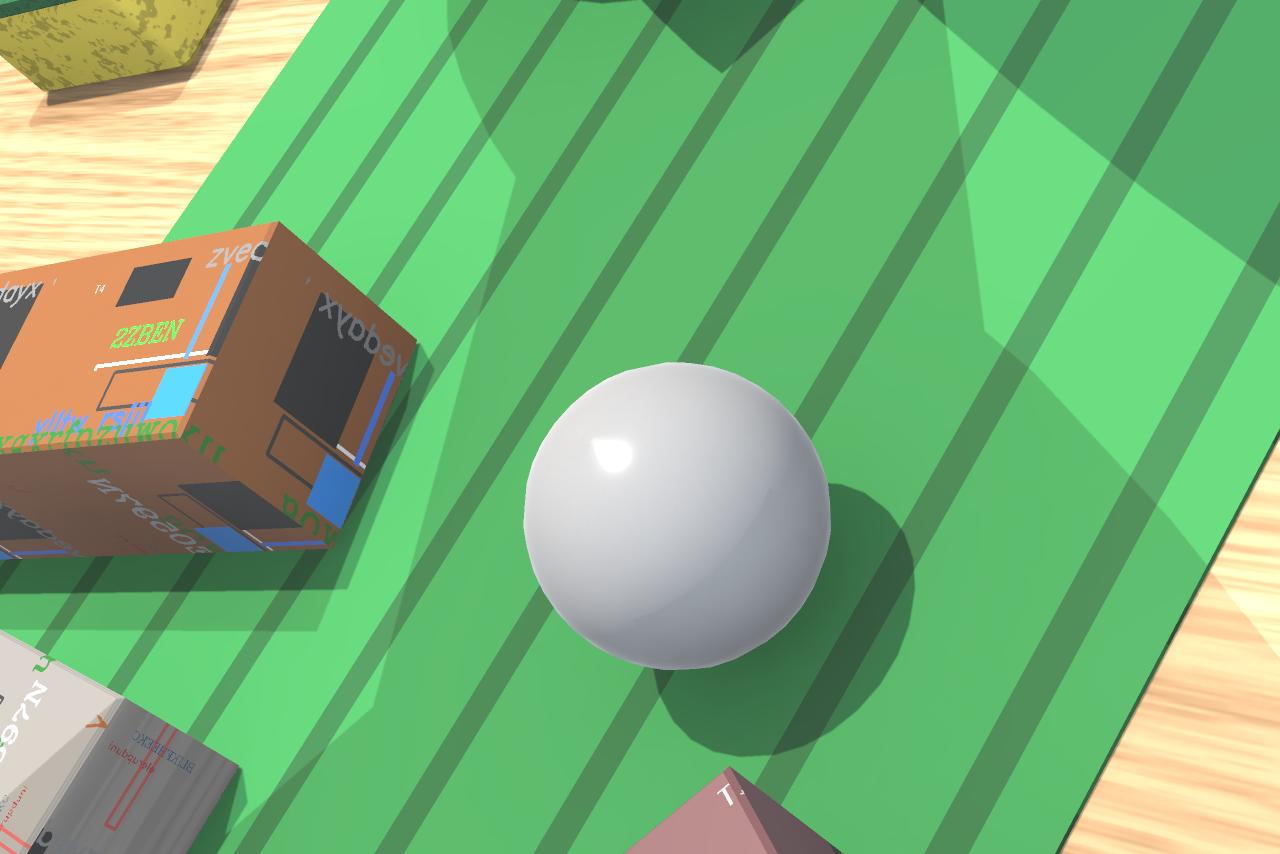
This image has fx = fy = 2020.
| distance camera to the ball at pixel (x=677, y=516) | 26.0 centimetres |
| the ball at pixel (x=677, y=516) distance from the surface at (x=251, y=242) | 12.7 centimetres |
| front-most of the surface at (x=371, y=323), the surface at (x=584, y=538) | the surface at (x=584, y=538) |
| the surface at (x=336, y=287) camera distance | 36.3 centimetres |
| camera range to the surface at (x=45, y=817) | 31.9 centimetres |
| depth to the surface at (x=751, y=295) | 33.1 centimetres |
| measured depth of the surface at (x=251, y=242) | 35.4 centimetres |
